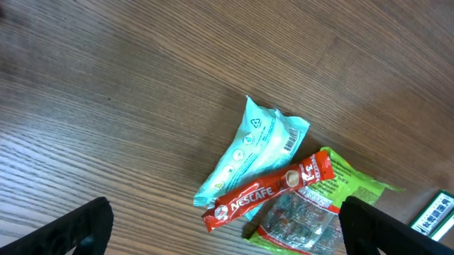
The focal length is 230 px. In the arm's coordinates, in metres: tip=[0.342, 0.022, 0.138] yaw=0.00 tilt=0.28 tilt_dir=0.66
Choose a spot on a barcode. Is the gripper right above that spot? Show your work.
Barcode: pixel (294, 133)
Going straight down, the gripper lands at: (193, 119)
Error right in the image ≈ 0.102 m
Error up in the image ≈ -0.014 m
Image right, in the arm's axes = (cos(yaw), sin(yaw)) = (cos(0.00), sin(0.00)) = (1.000, 0.000)
Image up, in the arm's axes = (-sin(yaw), cos(yaw)) = (0.000, 1.000)
Move = error right × image right + error up × image up = 0.102 × (1.000, 0.000) + (-0.014) × (0.000, 1.000) = (0.102, -0.014) m
New position = tip + move = (0.342, 0.022) + (0.102, -0.014) = (0.444, 0.008) m
Length of the move = √(0.102² + (-0.014)²) = 0.103 m
Lined up (within 0.02 m)? 0.103 ≥ 0.02, so no
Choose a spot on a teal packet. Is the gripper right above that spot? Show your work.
Teal packet: pixel (260, 151)
Going straight down, the gripper lands at: (193, 119)
Error right in the image ≈ 0.063 m
Error up in the image ≈ -0.029 m
Image right, in the arm's axes = (cos(yaw), sin(yaw)) = (cos(0.00), sin(0.00)) = (1.000, 0.000)
Image up, in the arm's axes = (-sin(yaw), cos(yaw)) = (0.000, 1.000)
Move = error right × image right + error up × image up = 0.063 × (1.000, 0.000) + (-0.029) × (0.000, 1.000) = (0.063, -0.029) m
New position = tip + move = (0.342, 0.022) + (0.063, -0.029) = (0.405, -0.007) m
Length of the move = √(0.063² + (-0.029)²) = 0.069 m
Lined up (within 0.02 m)? 0.069 ≥ 0.02, so no
